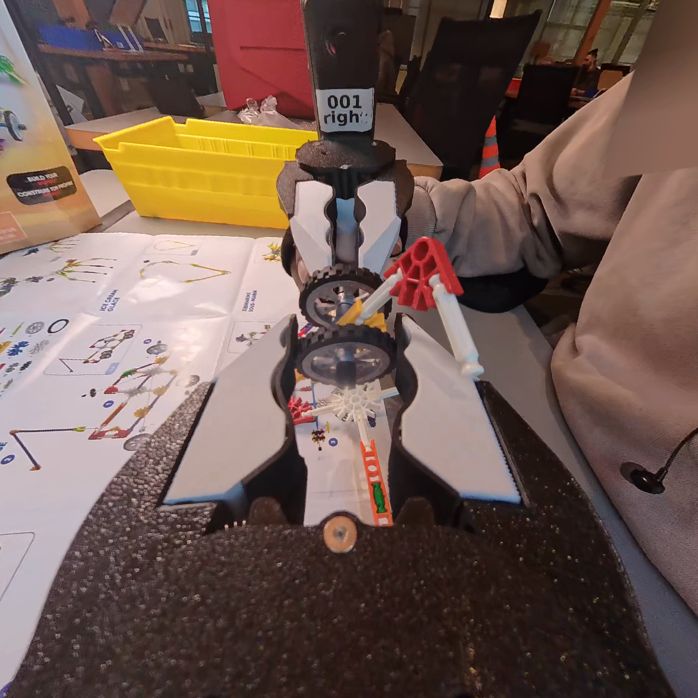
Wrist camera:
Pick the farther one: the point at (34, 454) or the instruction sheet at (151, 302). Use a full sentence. Looking at the point at (34, 454) and the instruction sheet at (151, 302), the one further back is the instruction sheet at (151, 302).
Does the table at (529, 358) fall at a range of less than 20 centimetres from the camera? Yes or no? No.
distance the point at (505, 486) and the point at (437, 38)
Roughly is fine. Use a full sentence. The segment joining the point at (505, 486) and the point at (437, 38) has a length of 156 centimetres.
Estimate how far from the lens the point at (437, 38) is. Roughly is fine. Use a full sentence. Relative to the camera, the point at (437, 38) sits at a depth of 107 centimetres.
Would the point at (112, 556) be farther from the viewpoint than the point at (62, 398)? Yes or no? No.
